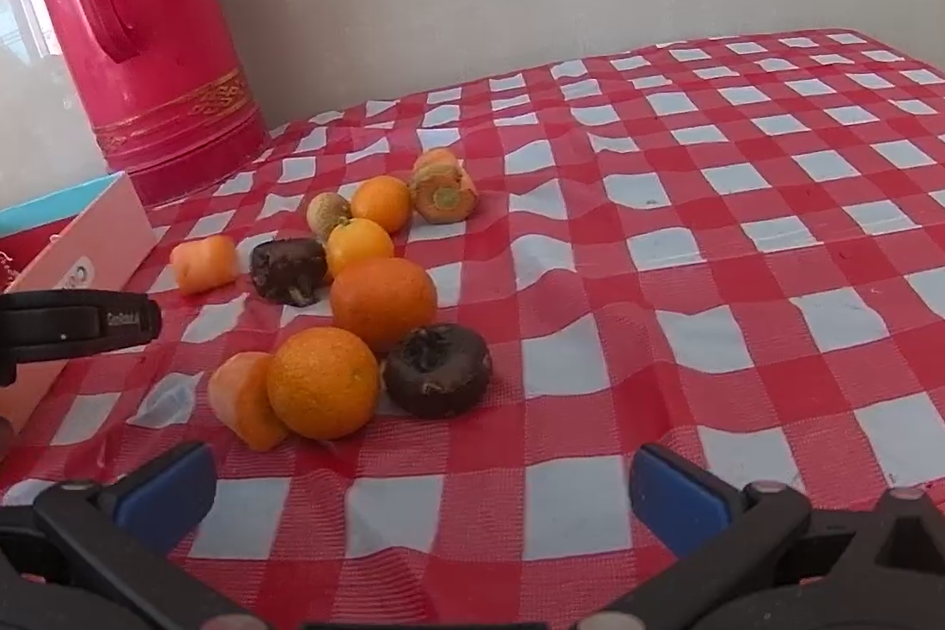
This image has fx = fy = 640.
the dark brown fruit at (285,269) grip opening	0.036 metres
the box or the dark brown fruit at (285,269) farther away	The box
